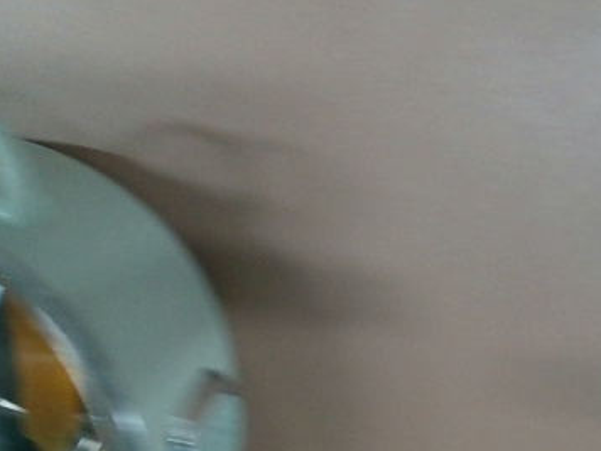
the spot at (235, 330) depth from viewpoint	36.4 cm.
shallower of the spot at (274, 161) and the spot at (124, 227)	The spot at (124, 227).
distance from camera to the spot at (66, 86)	35.2 cm.
the spot at (173, 333) distance from lens	28.3 cm.
distance from camera to the spot at (433, 384)	35.3 cm.
the spot at (66, 86) / the spot at (235, 330) distance	15.1 cm.
the spot at (460, 389) depth from viewpoint	35.1 cm.
